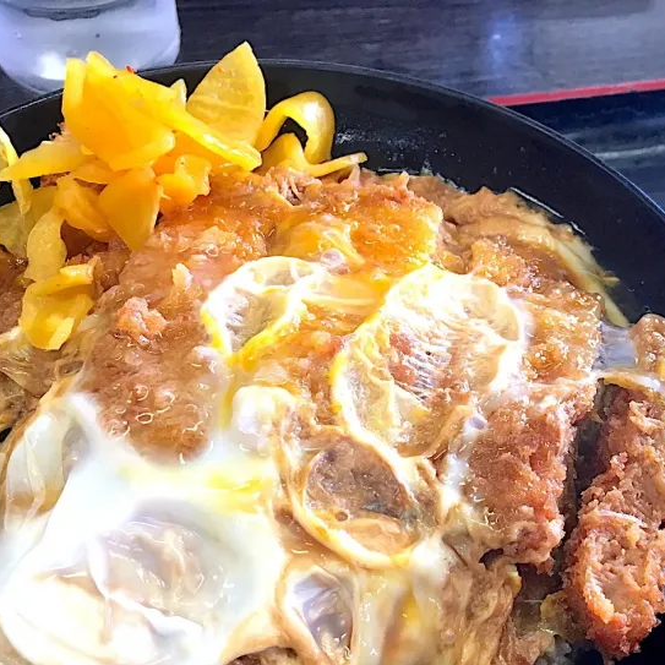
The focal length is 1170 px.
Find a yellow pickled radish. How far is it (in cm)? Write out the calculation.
Pixel: (113, 119)
Opposite edges: (66, 72), (154, 159)
Apparent size = √((154 - 66)² + (159 - 72)²) = 124 px
Actual size ≈ 2.8 cm
Depth = focal length × actual size / apparent size = 1170 × 2.8 / 124 = 26.4 cm
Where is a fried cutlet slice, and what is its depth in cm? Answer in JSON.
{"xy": [636, 501], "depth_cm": 25.0}
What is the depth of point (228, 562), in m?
0.228
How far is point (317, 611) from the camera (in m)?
0.231
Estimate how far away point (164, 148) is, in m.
0.261
